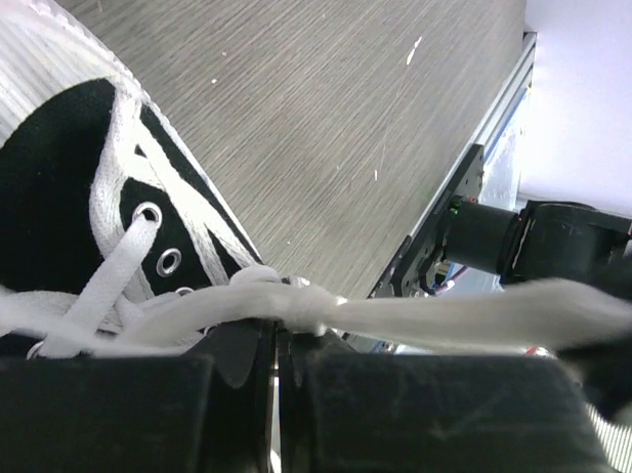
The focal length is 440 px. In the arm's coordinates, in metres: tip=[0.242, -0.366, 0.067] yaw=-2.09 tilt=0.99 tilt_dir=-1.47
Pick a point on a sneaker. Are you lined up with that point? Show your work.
Sneaker: at (24, 161)
Spot straight below the gripper: (171, 244)
Error right in the picture ≈ -0.066 m
Error up in the picture ≈ 0.051 m
Picture right, in the arm's axes = (cos(yaw), sin(yaw)) = (cos(-2.09), sin(-2.09)) = (-0.496, -0.868)
Picture up, in the arm's axes = (-sin(yaw), cos(yaw)) = (0.868, -0.496)
Move = error right × picture right + error up × picture up = -0.066 × (-0.496, -0.868) + 0.051 × (0.868, -0.496) = (0.077, 0.032) m
Target = tip + move = (0.242, -0.366) + (0.077, 0.032) = (0.319, -0.334) m
Distance to move = √(0.077² + 0.032²) = 0.083 m
Lined up (within 0.02 m)? 0.083 ≥ 0.02, so no
